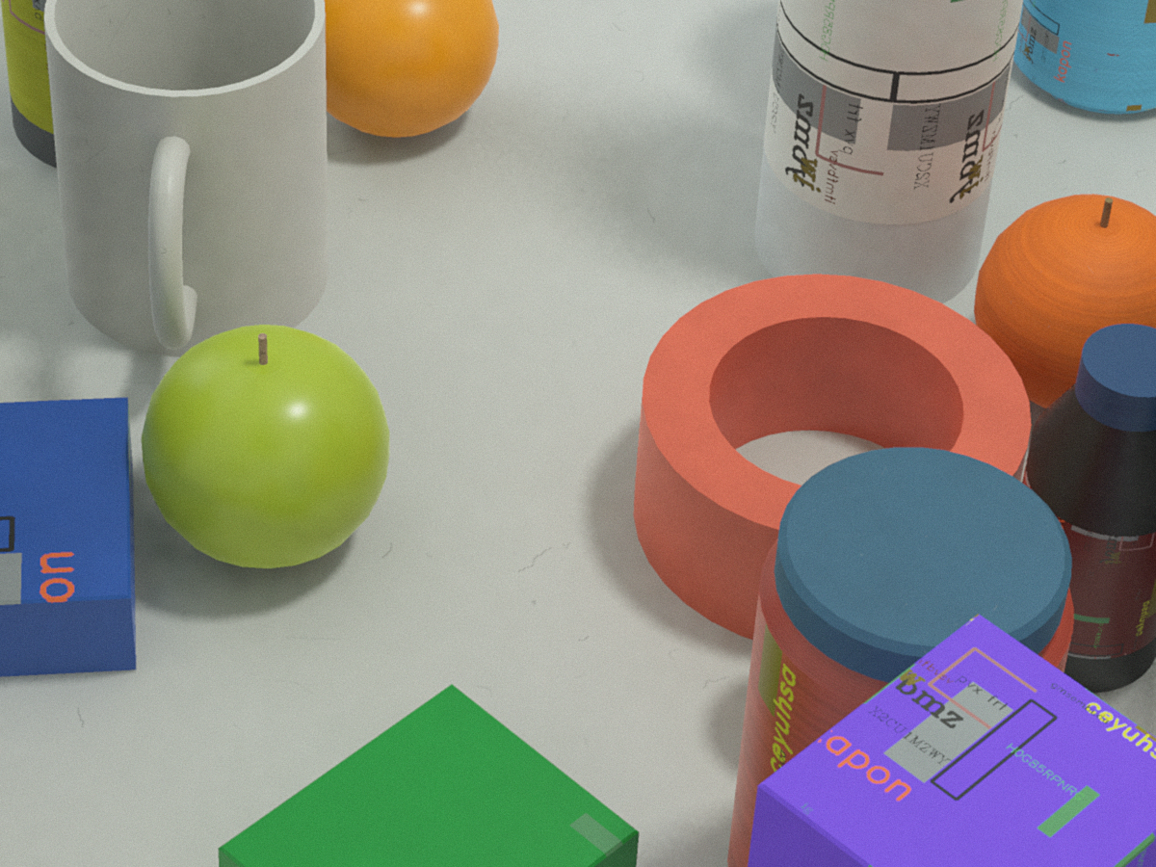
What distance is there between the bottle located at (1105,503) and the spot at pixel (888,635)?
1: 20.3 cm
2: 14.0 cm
2
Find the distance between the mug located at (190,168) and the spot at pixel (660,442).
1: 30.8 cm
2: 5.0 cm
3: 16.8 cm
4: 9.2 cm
3
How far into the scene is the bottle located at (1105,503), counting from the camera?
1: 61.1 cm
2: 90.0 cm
2
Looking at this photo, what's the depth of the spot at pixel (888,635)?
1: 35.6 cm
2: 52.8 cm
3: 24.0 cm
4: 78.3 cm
4
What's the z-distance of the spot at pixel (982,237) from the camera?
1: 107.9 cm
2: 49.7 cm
1
